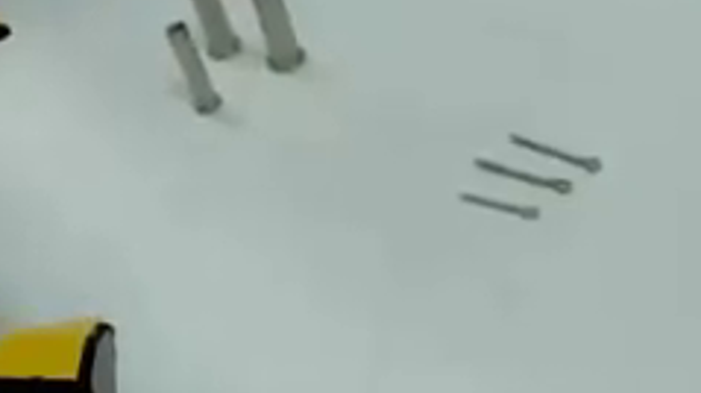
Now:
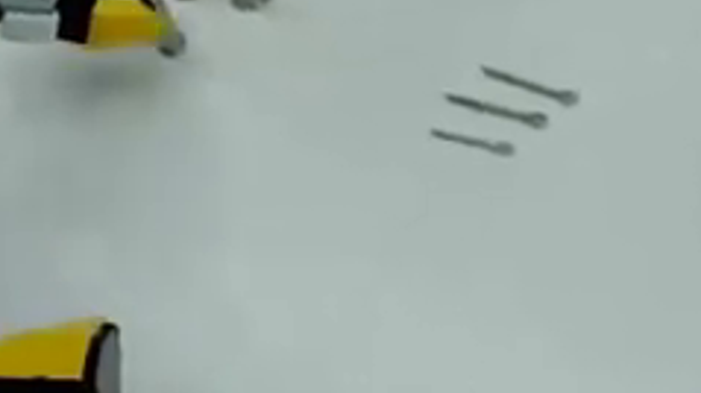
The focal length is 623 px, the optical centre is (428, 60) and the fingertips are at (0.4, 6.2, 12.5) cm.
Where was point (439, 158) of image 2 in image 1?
[465, 222]
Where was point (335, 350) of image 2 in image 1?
out of view
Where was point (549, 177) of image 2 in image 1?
[572, 242]
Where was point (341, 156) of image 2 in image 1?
[372, 217]
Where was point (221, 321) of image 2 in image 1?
[247, 371]
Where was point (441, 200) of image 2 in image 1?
[468, 261]
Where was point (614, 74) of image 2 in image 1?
[633, 140]
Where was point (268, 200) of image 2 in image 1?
[300, 258]
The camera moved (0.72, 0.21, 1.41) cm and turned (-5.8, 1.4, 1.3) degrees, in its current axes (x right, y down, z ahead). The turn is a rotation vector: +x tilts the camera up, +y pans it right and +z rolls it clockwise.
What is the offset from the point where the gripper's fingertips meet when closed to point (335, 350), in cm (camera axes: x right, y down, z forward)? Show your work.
In image 1: out of view, so can't triangulate
Depth ≈ 22.8 cm
Right of the camera ≈ -3.7 cm
Down from the camera ≈ 11.6 cm
Offset = (right, down, depth) − fingertips = (-3.7, 11.6, 22.8) − (0.4, 6.2, 12.5) = (-4.1, 5.4, 10.3) cm
Is that point where the fingertips would close? no
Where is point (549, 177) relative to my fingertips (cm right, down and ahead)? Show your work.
In image 1: (572, 242)
Lens distortion: small
Without the rotation = (572, 242) rotated by (5.8, -1.4, -1.3) degrees = (556, 172)
Disparity in x = 556 − 549 = 7 px, too small to triangulate
Depth ≈ 27.6 cm
Right of the camera ≈ 5.5 cm
Down from the camera ≈ 5.3 cm
Offset = (right, down, depth) − fingertips = (5.5, 5.3, 27.6) − (0.4, 6.2, 12.5) = (5.1, -0.9, 15.1) cm
Is that point where the fingertips would close? no
